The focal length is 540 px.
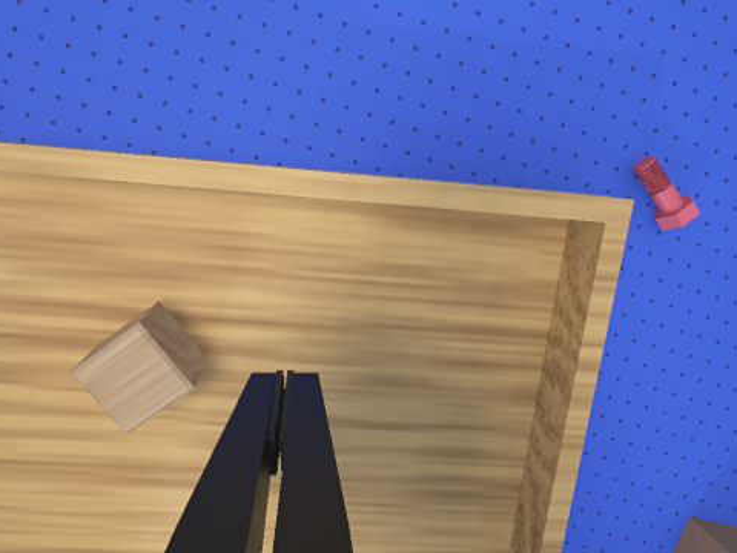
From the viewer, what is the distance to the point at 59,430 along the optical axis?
193 mm

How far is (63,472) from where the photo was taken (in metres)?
0.197

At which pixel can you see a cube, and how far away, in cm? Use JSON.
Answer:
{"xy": [142, 367], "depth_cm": 16.4}

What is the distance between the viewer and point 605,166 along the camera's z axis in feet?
0.658

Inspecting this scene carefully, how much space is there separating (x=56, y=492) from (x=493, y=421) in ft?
0.558

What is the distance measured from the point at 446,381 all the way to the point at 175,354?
0.100m

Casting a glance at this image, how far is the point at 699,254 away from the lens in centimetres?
21.3

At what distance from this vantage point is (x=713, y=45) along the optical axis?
196mm

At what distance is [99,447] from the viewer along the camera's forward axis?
0.645ft

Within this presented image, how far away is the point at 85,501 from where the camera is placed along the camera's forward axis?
201 millimetres

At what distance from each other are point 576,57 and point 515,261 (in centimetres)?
7.3

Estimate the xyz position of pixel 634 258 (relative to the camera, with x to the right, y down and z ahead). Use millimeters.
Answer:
(100, -7, 210)

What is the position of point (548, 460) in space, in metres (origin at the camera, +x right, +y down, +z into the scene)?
(0.066, 0.067, 0.202)

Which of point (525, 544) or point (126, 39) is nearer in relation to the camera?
point (126, 39)

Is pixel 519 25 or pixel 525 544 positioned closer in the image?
pixel 519 25

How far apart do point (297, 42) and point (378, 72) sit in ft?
0.095

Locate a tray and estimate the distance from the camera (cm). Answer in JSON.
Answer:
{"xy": [255, 284], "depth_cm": 19.1}

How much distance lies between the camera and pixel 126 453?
7.82 inches

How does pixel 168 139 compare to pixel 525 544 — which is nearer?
pixel 168 139

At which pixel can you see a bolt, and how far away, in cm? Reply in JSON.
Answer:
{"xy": [665, 195], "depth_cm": 19.5}
